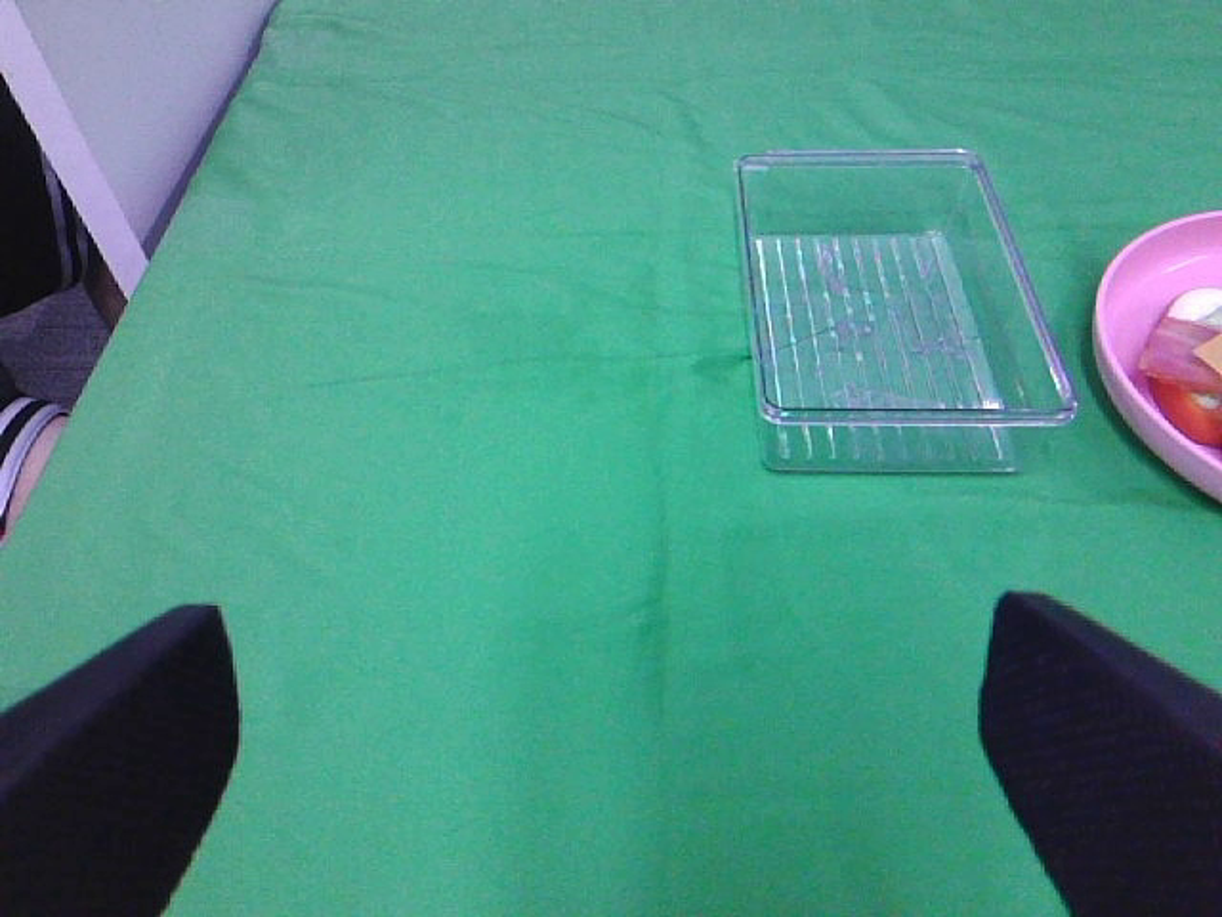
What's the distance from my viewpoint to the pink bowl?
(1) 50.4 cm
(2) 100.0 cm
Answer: 1
